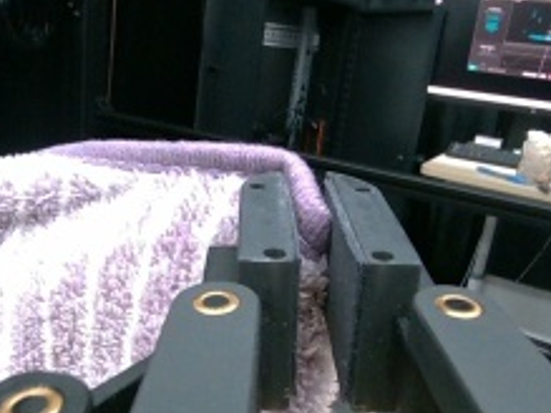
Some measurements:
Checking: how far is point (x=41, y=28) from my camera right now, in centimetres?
Around 135.8 cm.
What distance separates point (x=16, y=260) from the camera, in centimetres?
Around 13.8 cm.
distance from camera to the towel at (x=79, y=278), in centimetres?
Around 12.9 cm.
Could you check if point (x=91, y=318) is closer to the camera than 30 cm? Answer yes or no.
Yes.
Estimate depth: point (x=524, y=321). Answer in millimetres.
Around 1595 mm.
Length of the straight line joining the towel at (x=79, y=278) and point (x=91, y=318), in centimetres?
Around 1.1 cm.
